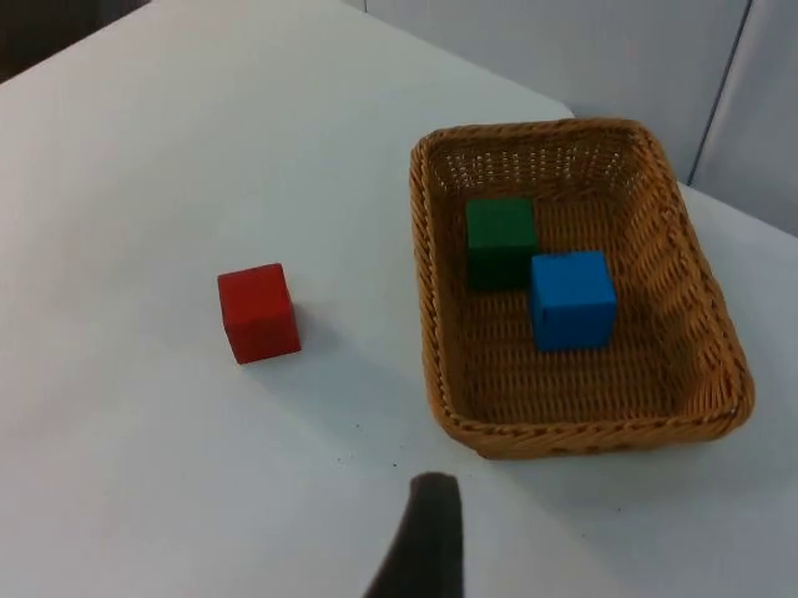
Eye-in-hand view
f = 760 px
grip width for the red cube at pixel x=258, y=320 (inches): 1.9
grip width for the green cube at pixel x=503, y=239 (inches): 1.9
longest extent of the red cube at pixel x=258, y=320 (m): 0.066
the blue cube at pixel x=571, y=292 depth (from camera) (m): 0.513
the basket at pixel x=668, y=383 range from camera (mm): 524
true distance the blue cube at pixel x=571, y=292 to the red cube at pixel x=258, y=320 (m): 0.217
